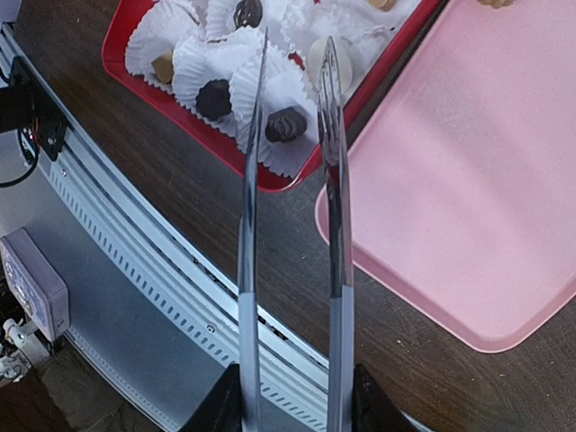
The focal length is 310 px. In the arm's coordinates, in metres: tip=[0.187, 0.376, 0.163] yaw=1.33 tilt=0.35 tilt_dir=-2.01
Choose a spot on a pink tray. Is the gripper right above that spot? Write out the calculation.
Pink tray: pixel (463, 161)
Going straight down, the gripper lands at: (363, 222)
Error right in the image ≈ 0.069 m
Error up in the image ≈ 0.052 m
Image right, in the arm's axes = (cos(yaw), sin(yaw)) = (cos(1.33), sin(1.33)) = (0.238, 0.971)
Image up, in the arm's axes = (-sin(yaw), cos(yaw)) = (-0.971, 0.238)
Move = error right × image right + error up × image up = 0.069 × (0.238, 0.971) + 0.052 × (-0.971, 0.238) = (-0.034, 0.079) m
Goal = tip + move = (0.187, 0.376) + (-0.034, 0.079) = (0.153, 0.455) m
Length of the move = √((-0.034)² + 0.079²) = 0.086 m
Lined up (within 0.02 m)? 0.086 ≥ 0.02, so no
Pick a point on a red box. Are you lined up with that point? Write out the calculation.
Red box: pixel (225, 150)
Going straight down, the gripper lands at: (363, 222)
Error right in the image ≈ -0.081 m
Error up in the image ≈ 0.058 m
Image right, in the arm's axes = (cos(yaw), sin(yaw)) = (cos(1.33), sin(1.33)) = (0.238, 0.971)
Image up, in the arm's axes = (-sin(yaw), cos(yaw)) = (-0.971, 0.238)
Move = error right × image right + error up × image up = -0.081 × (0.238, 0.971) + 0.058 × (-0.971, 0.238) = (-0.076, -0.065) m
Goal = tip + move = (0.187, 0.376) + (-0.076, -0.065) = (0.111, 0.311) m
Length of the move = √((-0.076)² + (-0.065)²) = 0.100 m
Lined up (within 0.02 m)? 0.100 ≥ 0.02, so no
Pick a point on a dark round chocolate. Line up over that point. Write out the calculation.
Dark round chocolate: pixel (212, 99)
Going straight down, the gripper lands at: (363, 222)
Error right in the image ≈ -0.103 m
Error up in the image ≈ 0.092 m
Image right, in the arm's axes = (cos(yaw), sin(yaw)) = (cos(1.33), sin(1.33)) = (0.238, 0.971)
Image up, in the arm's axes = (-sin(yaw), cos(yaw)) = (-0.971, 0.238)
Move = error right × image right + error up × image up = -0.103 × (0.238, 0.971) + 0.092 × (-0.971, 0.238) = (-0.114, -0.078) m
Goal = tip + move = (0.187, 0.376) + (-0.114, -0.078) = (0.073, 0.298) m
Length of the move = √((-0.114)² + (-0.078)²) = 0.138 m
Lined up before the move (within 0.02 m)? 0.138 ≥ 0.02, so no
